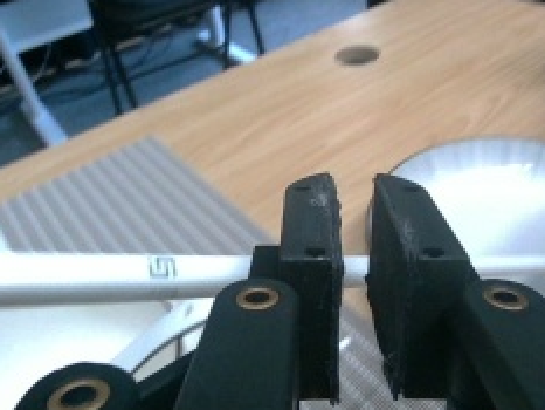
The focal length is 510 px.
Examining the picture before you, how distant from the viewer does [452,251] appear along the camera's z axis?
73 mm

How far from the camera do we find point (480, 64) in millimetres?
517

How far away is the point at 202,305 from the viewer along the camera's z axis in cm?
22.3

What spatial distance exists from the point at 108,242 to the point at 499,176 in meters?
0.290

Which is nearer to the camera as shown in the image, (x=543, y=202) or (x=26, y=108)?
(x=543, y=202)

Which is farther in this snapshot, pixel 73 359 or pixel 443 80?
pixel 443 80

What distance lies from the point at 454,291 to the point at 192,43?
2.235 meters

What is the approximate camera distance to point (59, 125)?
1.806 m

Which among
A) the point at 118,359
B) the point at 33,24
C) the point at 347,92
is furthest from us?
the point at 33,24

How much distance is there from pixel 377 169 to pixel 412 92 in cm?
12.7

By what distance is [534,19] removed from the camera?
582mm

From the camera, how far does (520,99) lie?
0.461 metres

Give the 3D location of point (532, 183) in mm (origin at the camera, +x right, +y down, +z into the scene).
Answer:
(183, -15, 346)

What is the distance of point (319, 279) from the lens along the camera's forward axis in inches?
2.97

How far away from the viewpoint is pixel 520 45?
21.18 inches

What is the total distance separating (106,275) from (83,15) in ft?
6.085

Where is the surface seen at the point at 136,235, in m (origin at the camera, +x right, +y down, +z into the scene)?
(-0.101, 0.023, 0.389)
